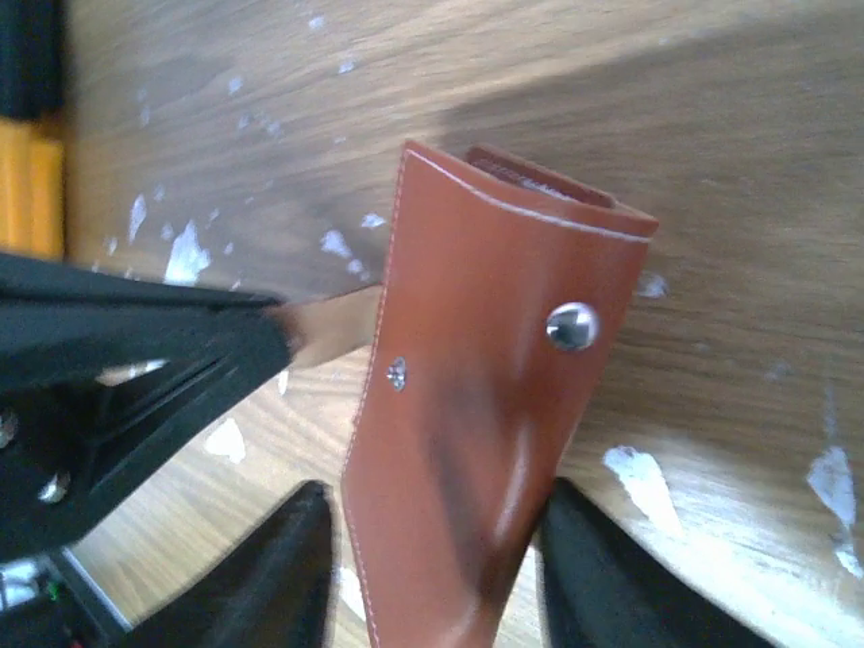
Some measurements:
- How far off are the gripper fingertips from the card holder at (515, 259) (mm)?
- 47 mm
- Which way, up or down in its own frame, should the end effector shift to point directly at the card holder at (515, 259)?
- up
